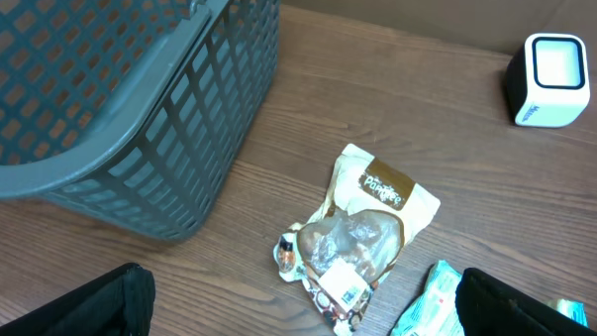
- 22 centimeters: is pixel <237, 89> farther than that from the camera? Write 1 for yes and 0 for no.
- 1
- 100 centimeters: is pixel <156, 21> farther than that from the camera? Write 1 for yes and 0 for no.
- 0
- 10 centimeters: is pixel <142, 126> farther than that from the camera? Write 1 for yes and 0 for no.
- 1
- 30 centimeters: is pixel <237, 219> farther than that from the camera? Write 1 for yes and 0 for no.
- 1
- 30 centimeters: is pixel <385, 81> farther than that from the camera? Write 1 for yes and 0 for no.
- 1
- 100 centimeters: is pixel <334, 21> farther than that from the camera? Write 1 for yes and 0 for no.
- 0
